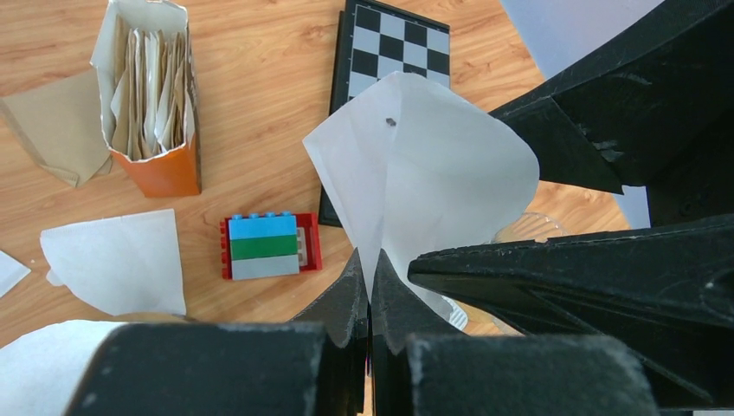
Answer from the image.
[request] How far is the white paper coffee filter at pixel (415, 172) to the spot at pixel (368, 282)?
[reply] 38 mm
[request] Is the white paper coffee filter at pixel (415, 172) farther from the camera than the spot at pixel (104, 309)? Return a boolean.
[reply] False
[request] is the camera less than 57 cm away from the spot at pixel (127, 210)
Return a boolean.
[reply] True
